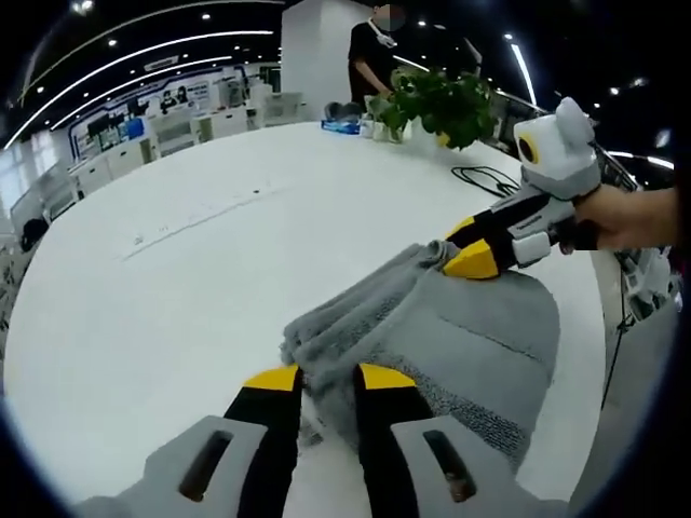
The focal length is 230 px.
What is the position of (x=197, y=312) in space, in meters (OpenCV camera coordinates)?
(-0.125, 0.044, 0.172)

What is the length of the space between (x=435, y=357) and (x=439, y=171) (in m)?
0.515

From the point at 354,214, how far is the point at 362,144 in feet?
1.408

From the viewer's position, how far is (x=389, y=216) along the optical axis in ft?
1.005

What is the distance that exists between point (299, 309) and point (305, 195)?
0.671 feet

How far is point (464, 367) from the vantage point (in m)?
0.114

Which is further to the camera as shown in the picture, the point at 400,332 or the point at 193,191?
the point at 193,191

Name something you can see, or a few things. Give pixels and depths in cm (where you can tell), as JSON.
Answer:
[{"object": "person", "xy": [373, 54]}, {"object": "white table", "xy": [162, 281], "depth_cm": 19.3}, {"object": "grey towel", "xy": [454, 335], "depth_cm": 13.6}, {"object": "potted green plant", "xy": [437, 103], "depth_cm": 44.5}, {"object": "black cable", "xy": [481, 178]}]

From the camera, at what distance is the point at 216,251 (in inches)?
9.11

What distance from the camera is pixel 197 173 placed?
421 mm

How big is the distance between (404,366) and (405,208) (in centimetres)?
26.0

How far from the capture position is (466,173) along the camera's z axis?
20.96 inches

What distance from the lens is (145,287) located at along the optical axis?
183 millimetres

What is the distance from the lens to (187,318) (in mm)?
166

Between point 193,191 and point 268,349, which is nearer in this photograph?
point 268,349

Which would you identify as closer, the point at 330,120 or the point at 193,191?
the point at 193,191

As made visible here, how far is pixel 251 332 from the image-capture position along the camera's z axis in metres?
0.166

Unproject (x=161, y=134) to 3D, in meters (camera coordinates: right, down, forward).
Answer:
(-1.813, -1.314, 1.532)
